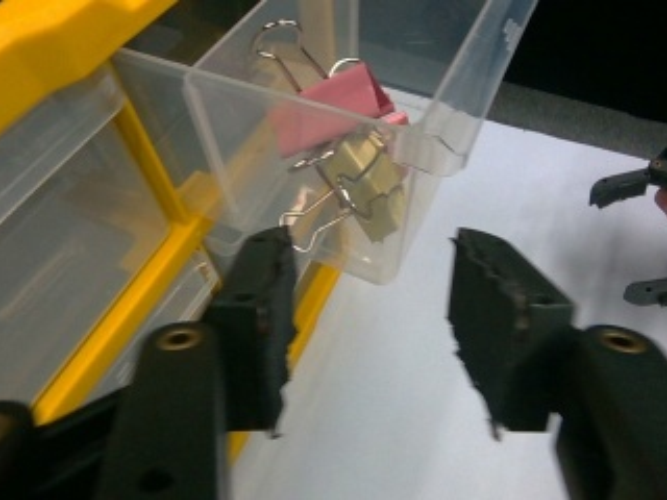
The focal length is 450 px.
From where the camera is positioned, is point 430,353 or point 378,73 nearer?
point 378,73

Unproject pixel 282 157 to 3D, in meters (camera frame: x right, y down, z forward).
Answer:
(-0.015, -0.028, 0.136)

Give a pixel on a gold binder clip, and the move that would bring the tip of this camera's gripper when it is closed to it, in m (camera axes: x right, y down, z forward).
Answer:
(363, 192), offset (0.000, -0.025, 0.021)

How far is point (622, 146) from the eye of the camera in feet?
4.25

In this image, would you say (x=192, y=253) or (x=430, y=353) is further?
(x=430, y=353)

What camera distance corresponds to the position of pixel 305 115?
0.12 metres

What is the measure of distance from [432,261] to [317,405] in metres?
0.17

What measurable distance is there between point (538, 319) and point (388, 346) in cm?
32.0

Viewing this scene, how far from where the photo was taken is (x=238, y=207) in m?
0.17

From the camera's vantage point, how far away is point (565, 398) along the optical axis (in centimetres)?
7.2

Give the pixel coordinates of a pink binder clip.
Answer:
(338,98)

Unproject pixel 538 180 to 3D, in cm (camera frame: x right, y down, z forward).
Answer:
(21.7, -7.4, 47.7)

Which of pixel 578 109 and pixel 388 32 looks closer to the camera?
pixel 388 32

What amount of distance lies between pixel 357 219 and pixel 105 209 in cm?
8.7

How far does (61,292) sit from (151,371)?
4.16 inches

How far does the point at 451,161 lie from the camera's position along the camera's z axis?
110 millimetres

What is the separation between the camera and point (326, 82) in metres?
0.16

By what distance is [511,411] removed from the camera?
7.9cm

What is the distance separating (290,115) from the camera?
4.70 inches
